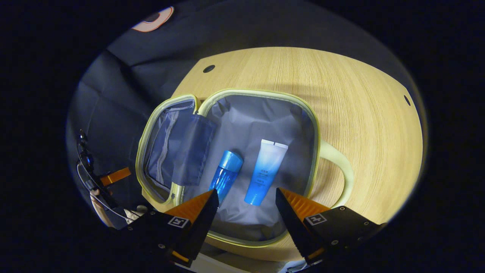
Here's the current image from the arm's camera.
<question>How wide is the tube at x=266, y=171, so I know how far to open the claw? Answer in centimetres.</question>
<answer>Looks like 3.9 cm.</answer>
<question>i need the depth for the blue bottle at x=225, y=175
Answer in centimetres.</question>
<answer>Maybe 20.6 cm.</answer>
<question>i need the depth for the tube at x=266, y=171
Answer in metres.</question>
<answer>Maybe 0.198 m.</answer>
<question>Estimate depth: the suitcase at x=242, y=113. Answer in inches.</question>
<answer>10.2 in or so.</answer>
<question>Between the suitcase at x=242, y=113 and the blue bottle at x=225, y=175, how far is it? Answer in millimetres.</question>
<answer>Around 149 mm.</answer>
